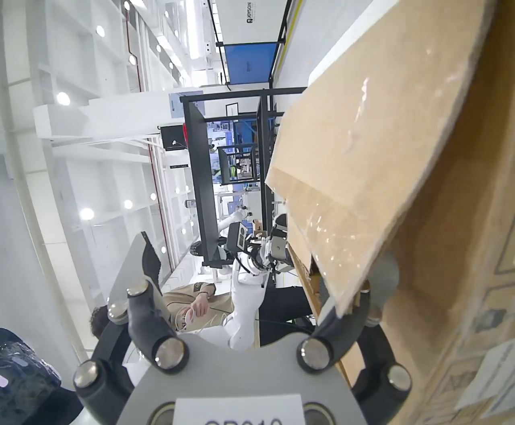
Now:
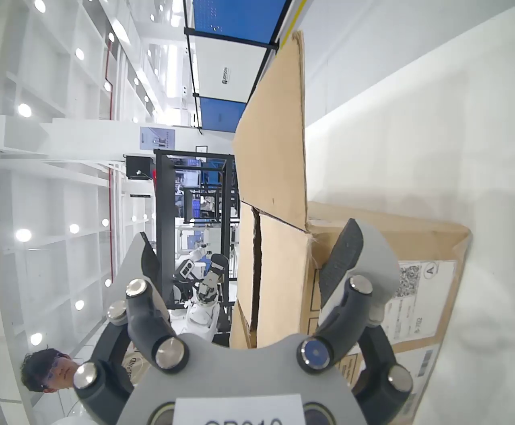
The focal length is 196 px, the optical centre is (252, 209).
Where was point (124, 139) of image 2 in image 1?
[155, 110]
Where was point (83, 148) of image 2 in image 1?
[121, 126]
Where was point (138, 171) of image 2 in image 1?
[174, 141]
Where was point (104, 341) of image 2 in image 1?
on the gripper
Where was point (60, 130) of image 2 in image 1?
[98, 110]
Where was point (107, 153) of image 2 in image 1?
[143, 127]
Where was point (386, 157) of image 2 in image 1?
out of view
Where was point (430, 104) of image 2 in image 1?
out of view
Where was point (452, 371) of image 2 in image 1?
out of view
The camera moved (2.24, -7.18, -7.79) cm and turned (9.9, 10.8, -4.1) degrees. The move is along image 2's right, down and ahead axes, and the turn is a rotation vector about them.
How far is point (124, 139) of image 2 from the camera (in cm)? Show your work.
In image 1: (155, 110)
Lens distortion: small
Without the rotation = (155, 110) rotated by (-9.9, -10.8, 4.1) degrees = (120, 133)
Parallax in y = 133 - 139 = -6 px, too small to triangulate
Depth ≈ 333.3 cm
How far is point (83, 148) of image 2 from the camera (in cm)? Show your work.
In image 1: (121, 126)
Lens distortion: too large to triangulate
Depth ≈ 328.6 cm
